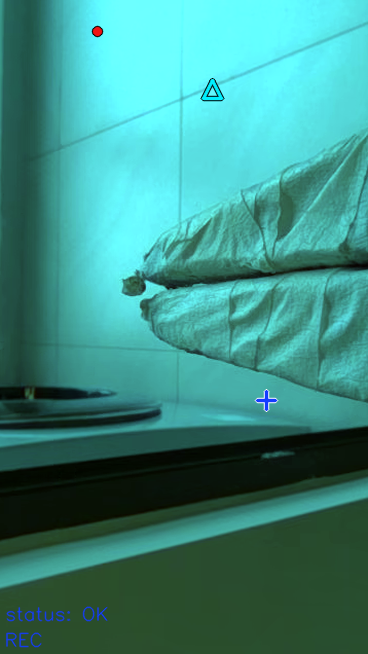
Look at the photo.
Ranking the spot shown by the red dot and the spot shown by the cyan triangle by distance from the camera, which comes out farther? the spot shown by the red dot
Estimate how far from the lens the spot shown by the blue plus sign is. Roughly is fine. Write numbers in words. one hundred thirty-four centimetres
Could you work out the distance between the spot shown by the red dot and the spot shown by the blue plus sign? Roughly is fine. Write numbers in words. one hundred nine centimetres
